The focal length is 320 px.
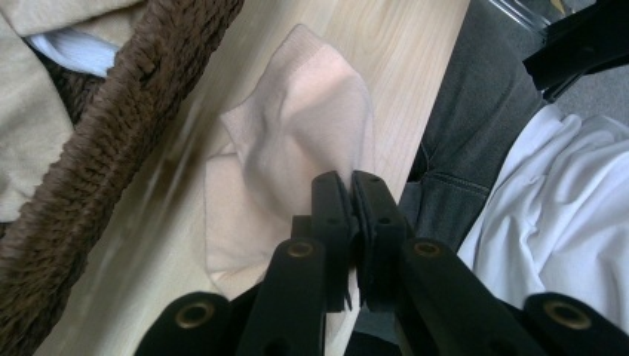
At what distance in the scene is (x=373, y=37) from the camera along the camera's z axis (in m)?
0.250

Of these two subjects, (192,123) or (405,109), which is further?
(405,109)

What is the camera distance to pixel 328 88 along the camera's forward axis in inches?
5.56

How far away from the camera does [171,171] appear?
0.648ft

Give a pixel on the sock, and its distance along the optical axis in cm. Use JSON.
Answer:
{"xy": [297, 141], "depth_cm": 13.7}

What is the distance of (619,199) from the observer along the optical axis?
0.899ft

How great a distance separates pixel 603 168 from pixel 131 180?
0.375 meters

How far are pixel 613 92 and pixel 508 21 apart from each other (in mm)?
581

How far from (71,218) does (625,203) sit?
38.0cm

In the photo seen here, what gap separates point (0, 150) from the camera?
160mm

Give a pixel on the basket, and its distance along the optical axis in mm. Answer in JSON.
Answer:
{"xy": [126, 125], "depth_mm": 106}

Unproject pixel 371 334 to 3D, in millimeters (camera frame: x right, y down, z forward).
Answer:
(66, 180, 369)

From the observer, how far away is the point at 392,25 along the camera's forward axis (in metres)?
0.257

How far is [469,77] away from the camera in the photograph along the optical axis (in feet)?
1.153

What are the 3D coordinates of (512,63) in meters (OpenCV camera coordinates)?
(0.227, -0.133, 0.367)

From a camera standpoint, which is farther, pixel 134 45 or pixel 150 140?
pixel 150 140

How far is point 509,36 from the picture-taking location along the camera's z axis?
3.732 ft

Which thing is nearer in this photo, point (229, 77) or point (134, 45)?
point (134, 45)

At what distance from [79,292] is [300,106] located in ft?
0.535
